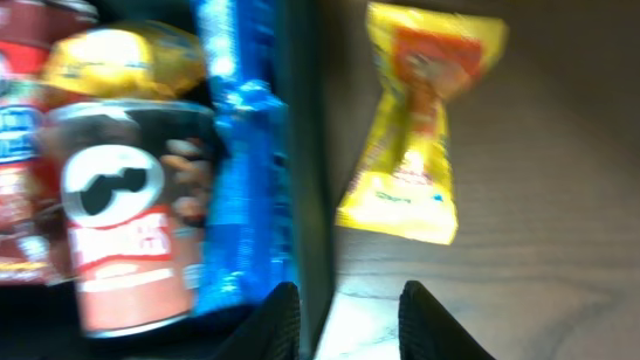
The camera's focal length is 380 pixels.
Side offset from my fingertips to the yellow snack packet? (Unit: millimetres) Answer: right 36 mm
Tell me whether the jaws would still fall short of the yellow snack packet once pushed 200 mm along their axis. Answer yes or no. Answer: no
